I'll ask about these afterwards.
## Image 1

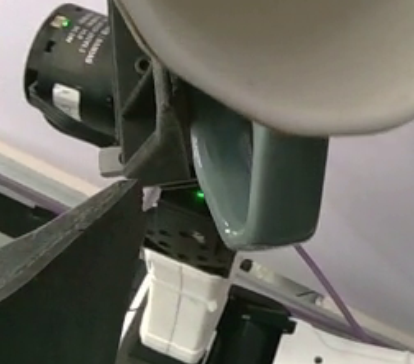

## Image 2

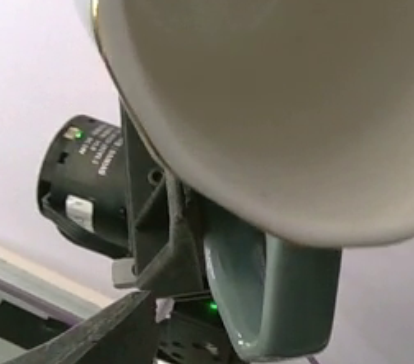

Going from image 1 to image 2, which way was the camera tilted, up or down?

up

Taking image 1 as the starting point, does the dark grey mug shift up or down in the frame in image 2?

down

